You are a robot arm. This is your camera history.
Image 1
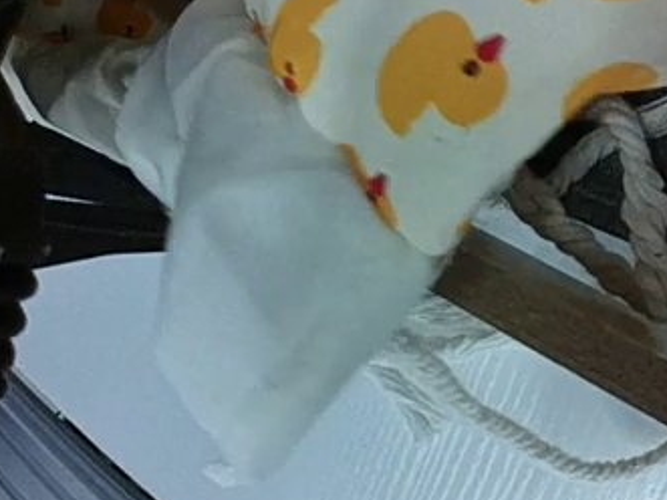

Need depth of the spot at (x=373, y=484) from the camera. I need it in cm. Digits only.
23.8
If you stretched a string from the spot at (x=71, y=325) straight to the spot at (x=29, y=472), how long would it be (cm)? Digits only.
8.9
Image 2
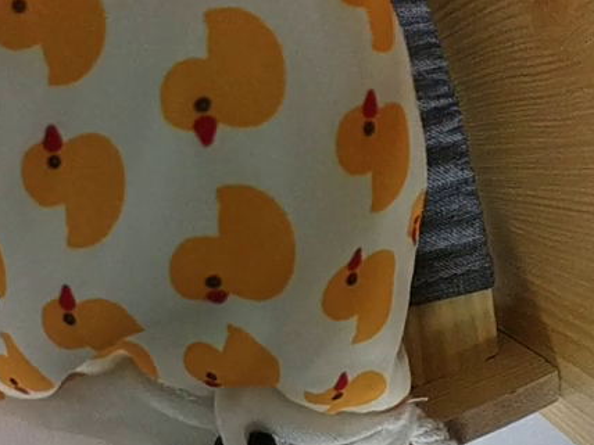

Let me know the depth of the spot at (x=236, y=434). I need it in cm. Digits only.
8.1
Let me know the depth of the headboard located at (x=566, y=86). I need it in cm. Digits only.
7.5
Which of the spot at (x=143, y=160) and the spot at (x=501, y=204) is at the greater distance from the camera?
spot at (x=501, y=204)
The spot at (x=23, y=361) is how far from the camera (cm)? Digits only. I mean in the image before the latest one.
37.3
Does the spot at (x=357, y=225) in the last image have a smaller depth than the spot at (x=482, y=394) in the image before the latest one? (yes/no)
yes
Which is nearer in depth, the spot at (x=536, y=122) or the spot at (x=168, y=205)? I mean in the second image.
spot at (x=168, y=205)
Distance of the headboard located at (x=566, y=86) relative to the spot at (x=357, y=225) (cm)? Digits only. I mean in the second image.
4.9
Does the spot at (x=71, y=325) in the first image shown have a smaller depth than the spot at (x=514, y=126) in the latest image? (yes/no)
no
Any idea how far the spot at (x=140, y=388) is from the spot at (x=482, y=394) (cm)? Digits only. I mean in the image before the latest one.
16.8
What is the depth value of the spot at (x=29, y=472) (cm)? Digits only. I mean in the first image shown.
34.9
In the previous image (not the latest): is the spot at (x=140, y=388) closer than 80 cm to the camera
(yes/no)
yes
